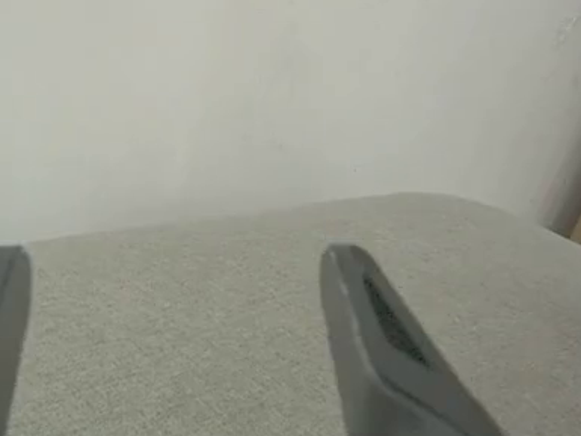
nearest to cam (the spot at (32, 35)|the spot at (467, 113)): The spot at (32, 35).
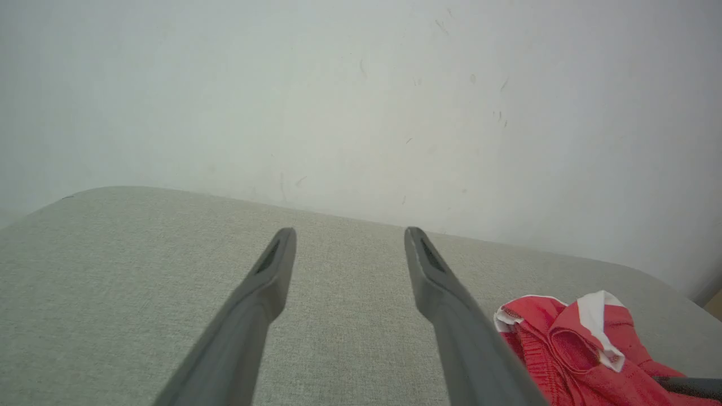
nearest to cam (the spot at (418, 379)|the spot at (501, 115)): The spot at (418, 379).
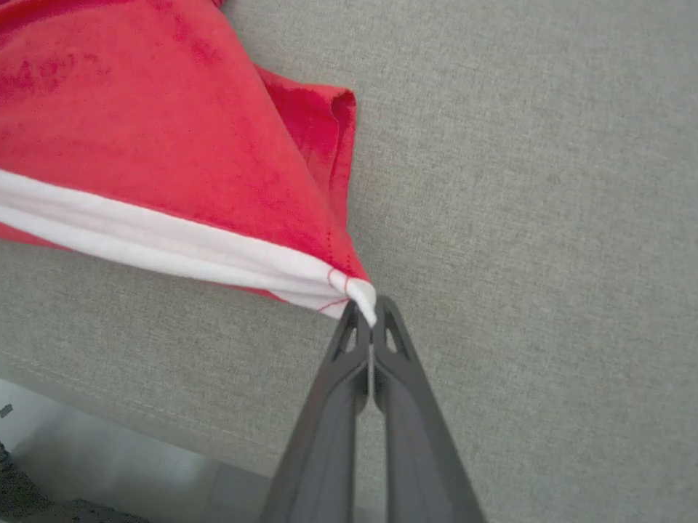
nearest to cam (the spot at (483, 452)|the spot at (508, 144)): The spot at (483, 452).
